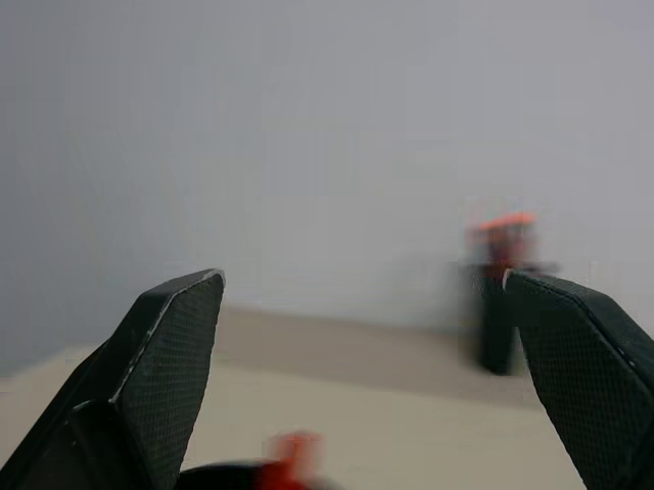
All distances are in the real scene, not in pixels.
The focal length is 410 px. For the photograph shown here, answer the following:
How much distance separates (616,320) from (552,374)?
0.060 ft

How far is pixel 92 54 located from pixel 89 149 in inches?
6.77

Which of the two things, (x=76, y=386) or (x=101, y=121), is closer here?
(x=76, y=386)

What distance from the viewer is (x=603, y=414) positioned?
0.07 m

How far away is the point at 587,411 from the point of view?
70 millimetres

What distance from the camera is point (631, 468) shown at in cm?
6.1

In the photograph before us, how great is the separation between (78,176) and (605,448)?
854 millimetres

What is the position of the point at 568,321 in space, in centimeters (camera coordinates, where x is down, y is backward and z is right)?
(1.3, -7.4, 4.4)

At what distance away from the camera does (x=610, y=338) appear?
0.07m

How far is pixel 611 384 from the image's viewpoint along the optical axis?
0.06 m

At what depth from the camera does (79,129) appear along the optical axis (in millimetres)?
730

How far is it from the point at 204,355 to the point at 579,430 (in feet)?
0.25

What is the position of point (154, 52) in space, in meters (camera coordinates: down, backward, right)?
(-0.349, -0.706, -0.309)

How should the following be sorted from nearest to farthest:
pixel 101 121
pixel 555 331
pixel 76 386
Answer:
pixel 76 386
pixel 555 331
pixel 101 121

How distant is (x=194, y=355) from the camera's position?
0.08 meters

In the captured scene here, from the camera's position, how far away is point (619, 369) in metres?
0.06

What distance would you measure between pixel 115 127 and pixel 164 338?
0.78 meters

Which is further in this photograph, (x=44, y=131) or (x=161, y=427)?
(x=44, y=131)

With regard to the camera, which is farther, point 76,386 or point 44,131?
point 44,131

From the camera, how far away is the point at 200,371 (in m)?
0.09

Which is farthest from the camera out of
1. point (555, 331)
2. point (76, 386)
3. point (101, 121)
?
point (101, 121)

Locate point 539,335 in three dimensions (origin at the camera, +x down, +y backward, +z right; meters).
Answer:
(0.019, -0.085, 0.045)
